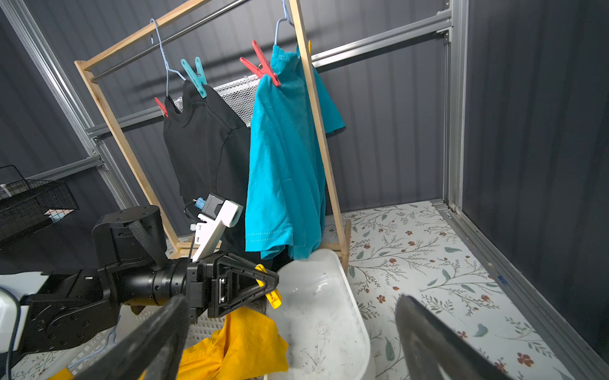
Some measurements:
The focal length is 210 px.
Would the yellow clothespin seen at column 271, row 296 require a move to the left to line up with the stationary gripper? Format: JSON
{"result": false}
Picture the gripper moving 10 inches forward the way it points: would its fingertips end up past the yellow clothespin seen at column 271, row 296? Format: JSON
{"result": true}
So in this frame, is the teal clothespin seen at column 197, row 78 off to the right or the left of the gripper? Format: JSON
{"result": "left"}
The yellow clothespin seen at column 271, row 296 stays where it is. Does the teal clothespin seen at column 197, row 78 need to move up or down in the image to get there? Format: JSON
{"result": "down"}
